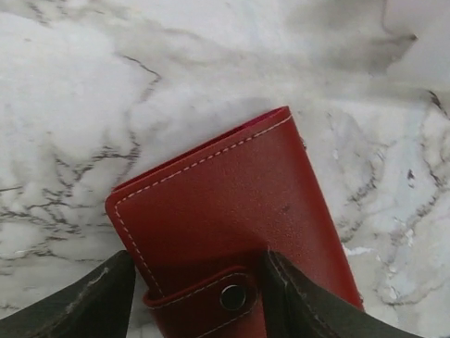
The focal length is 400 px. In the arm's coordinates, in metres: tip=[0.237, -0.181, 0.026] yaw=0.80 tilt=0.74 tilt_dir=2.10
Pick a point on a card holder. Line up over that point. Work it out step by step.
Card holder: pixel (230, 204)
Spot straight below the gripper: (199, 260)
Error right in the picture: about 0.011 m
Error up in the picture: about 0.022 m
Picture right, in the arm's axes = (cos(yaw), sin(yaw)) = (cos(0.80), sin(0.80)) = (0.697, 0.717)
Picture up, in the arm's axes = (-sin(yaw), cos(yaw)) = (-0.717, 0.697)
Move = error right * picture right + error up * picture up = 0.011 * (0.697, 0.717) + 0.022 * (-0.717, 0.697) = (-0.008, 0.023) m
Target = tip + move = (0.237, -0.181) + (-0.008, 0.023) = (0.229, -0.158) m
Length of the move = sqrt((-0.008)^2 + 0.023^2) = 0.024 m
Lined up already (within 0.02 m)? 0.024 >= 0.02, so no
